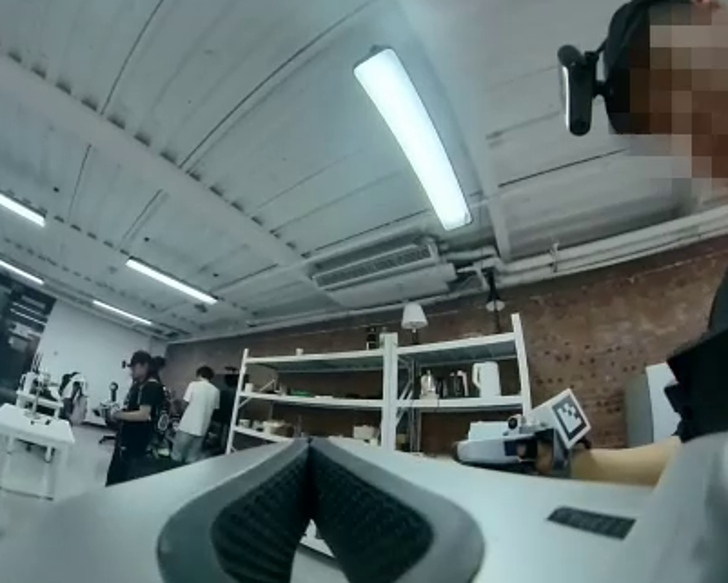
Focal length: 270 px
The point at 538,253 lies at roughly 9.2 feet from the camera.
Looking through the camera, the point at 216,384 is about 12.3 feet away.
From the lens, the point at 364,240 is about 8.6 feet away.
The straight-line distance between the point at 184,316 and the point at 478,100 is 19.4 feet.
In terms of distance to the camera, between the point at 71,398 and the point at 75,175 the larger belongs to the point at 71,398.
